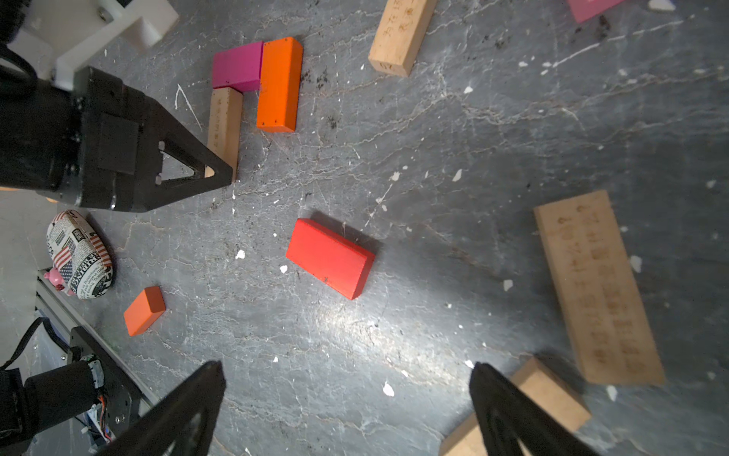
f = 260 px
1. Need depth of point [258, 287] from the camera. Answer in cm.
approximately 22.4 cm
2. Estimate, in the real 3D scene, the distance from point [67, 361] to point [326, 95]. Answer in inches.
approximately 21.0 in
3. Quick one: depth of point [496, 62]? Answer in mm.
approximately 139 mm
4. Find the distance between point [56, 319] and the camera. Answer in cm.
approximately 45.1 cm
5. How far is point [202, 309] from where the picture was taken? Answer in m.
approximately 0.260 m
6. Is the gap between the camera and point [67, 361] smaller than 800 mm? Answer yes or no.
yes
